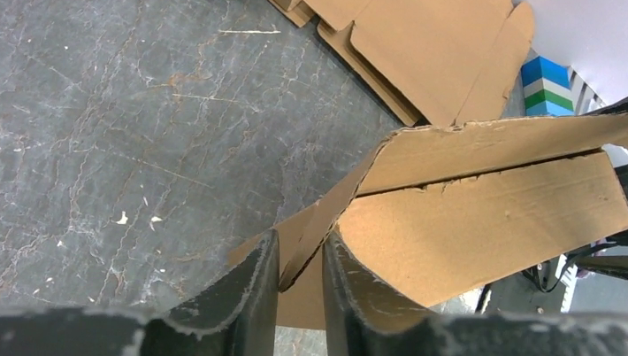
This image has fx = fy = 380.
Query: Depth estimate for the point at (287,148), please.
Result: 39 centimeters
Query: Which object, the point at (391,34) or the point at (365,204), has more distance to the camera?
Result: the point at (391,34)
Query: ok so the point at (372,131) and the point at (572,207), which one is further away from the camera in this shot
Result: the point at (372,131)
